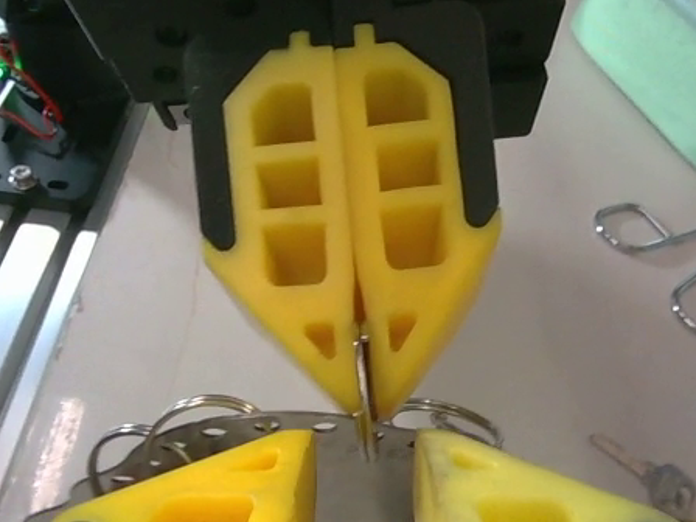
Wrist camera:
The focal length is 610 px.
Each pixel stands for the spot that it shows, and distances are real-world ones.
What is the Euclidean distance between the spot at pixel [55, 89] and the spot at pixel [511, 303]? 29 cm
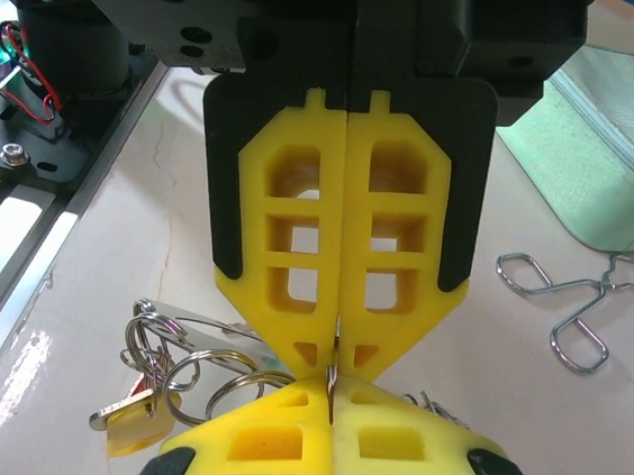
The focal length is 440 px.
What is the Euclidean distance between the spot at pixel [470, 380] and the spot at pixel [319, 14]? 25 cm
